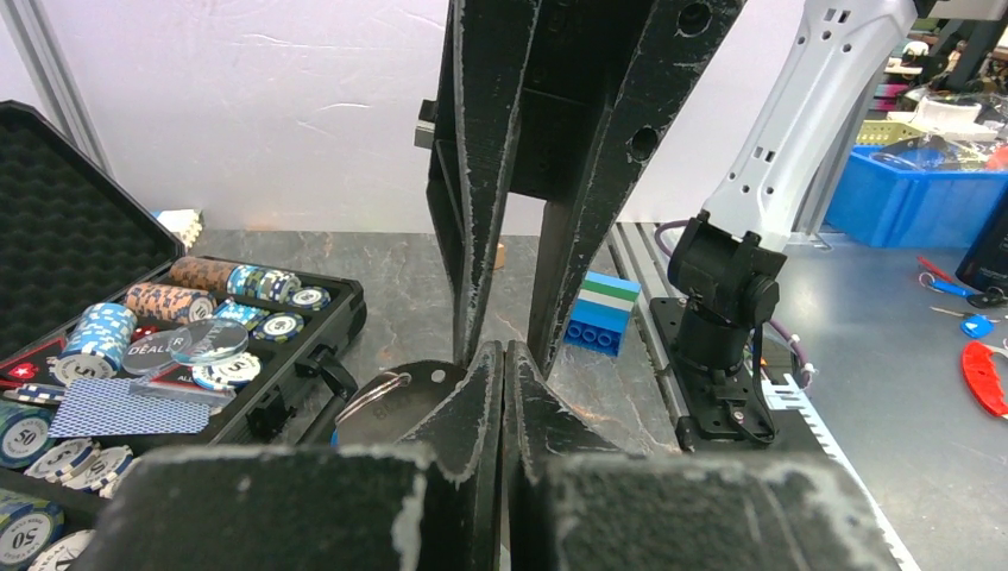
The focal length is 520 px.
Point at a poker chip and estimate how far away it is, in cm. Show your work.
Location: (278, 330)
Opposite edges: (257, 327), (302, 327)
Size in pixels = 302 - 257 = 45 px
Physical size ≈ 3.8 cm
Depth = focal length * physical size / size in pixels = 520 * 3.8 / 45 = 43.9 cm
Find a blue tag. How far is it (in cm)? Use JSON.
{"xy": [975, 326], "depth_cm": 57.7}
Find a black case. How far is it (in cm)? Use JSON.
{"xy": [86, 246], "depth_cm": 50.1}
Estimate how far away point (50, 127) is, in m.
0.510
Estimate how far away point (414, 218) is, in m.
0.758
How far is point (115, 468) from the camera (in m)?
0.335
